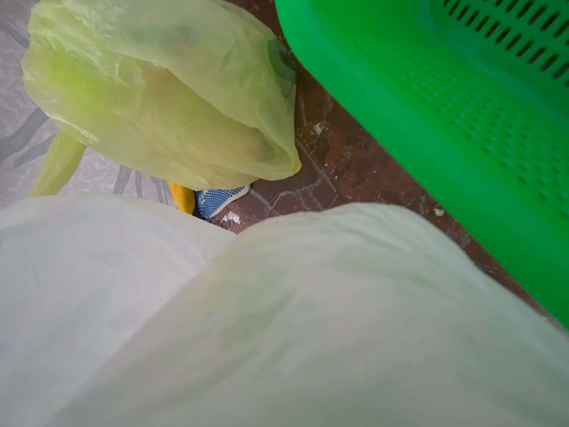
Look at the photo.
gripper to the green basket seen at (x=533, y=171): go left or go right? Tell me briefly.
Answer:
From what I can see, right.
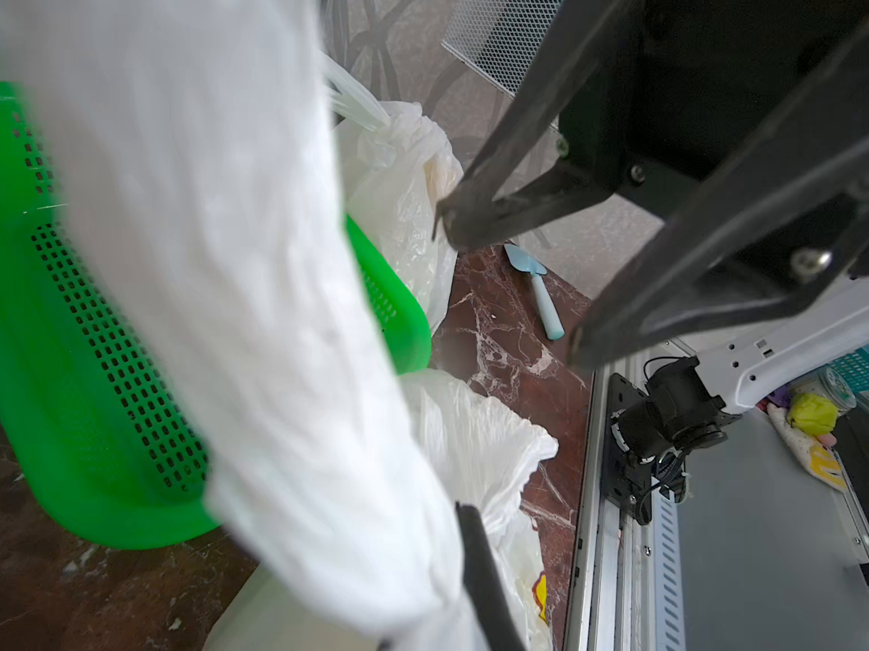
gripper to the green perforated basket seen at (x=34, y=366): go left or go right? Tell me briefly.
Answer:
From what I can see, left.
